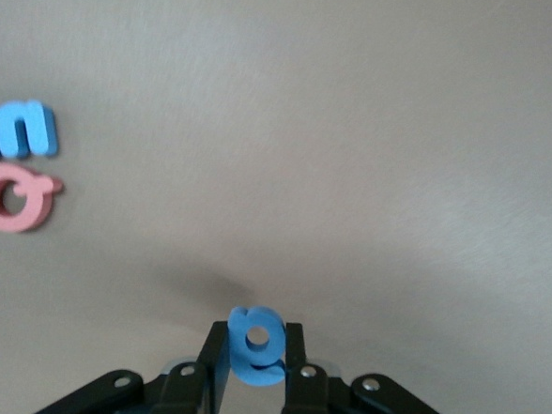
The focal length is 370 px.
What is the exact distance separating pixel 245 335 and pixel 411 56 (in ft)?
0.50

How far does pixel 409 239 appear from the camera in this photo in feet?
0.61

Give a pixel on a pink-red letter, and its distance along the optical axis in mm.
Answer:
(14,196), 179 mm

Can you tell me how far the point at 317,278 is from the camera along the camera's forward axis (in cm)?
18.7

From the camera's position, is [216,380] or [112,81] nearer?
[216,380]

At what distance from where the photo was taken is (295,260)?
186 millimetres

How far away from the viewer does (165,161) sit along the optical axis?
180mm

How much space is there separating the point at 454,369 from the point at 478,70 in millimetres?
156

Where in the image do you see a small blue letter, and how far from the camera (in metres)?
(257, 360), 0.145 metres

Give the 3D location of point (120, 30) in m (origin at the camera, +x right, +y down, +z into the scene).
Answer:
(-0.074, -0.084, 0.174)

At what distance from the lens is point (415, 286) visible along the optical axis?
0.19 meters

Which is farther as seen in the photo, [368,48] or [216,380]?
[368,48]

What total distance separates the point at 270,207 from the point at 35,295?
0.420 feet

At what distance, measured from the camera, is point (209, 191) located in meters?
0.18

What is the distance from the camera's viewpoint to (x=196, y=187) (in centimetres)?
18.1

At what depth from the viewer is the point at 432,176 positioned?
0.18m

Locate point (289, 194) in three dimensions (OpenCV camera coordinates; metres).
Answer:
(0.007, -0.006, 0.183)

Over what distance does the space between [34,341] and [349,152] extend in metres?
0.19
